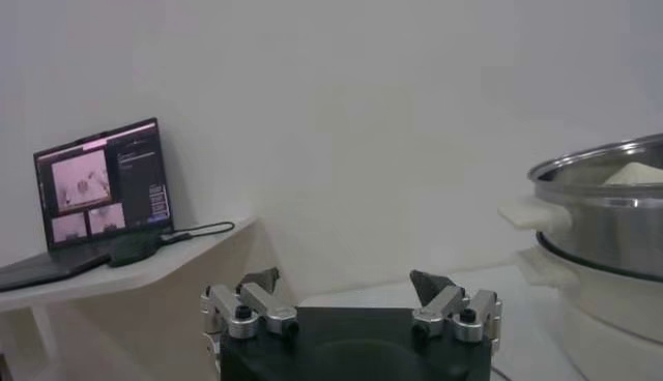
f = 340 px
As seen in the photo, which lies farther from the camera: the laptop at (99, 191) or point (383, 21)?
The laptop at (99, 191)
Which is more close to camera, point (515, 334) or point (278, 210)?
Point (515, 334)
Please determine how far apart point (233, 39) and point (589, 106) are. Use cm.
71.5 cm
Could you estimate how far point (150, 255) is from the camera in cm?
54.7 cm
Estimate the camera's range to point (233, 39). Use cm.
74.1 cm
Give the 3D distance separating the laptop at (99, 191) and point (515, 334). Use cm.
90.9 cm
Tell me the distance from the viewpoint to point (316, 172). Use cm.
73.1 cm
